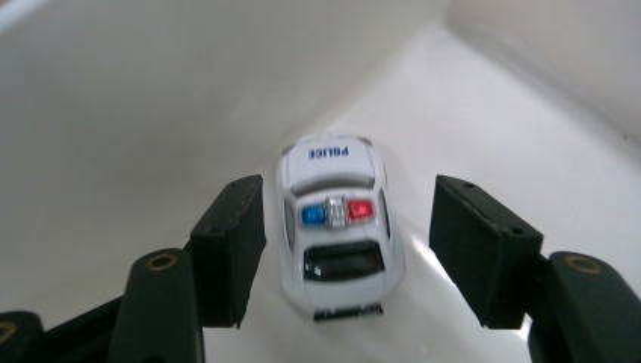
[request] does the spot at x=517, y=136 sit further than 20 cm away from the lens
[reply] no
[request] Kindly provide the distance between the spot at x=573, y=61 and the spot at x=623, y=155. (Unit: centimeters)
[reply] It comes to 4.4 cm.
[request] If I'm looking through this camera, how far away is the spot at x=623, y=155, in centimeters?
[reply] 13.5 cm or so.
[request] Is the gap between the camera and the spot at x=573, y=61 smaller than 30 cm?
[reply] yes
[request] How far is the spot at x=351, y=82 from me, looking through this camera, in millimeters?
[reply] 140 mm or so.
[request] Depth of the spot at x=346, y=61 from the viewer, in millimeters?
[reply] About 126 mm.
